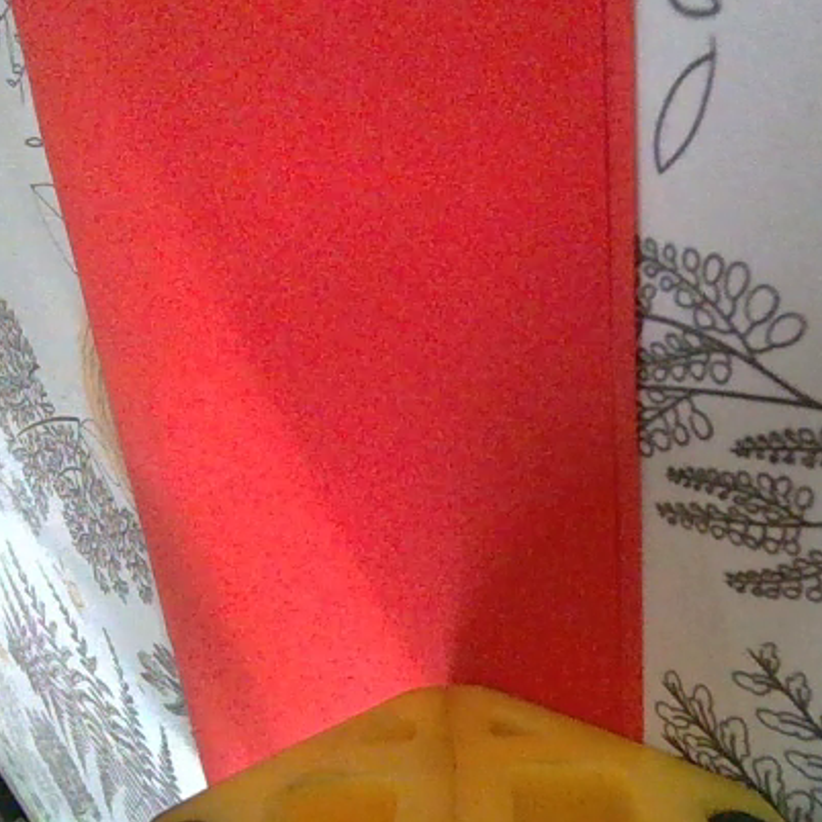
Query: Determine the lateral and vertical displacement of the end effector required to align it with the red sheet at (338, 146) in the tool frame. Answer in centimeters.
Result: The gripper should go 1.2cm to the left and 6.3cm up.
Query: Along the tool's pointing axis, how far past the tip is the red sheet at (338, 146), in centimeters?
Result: Roughly 1.0cm ahead of the tips.
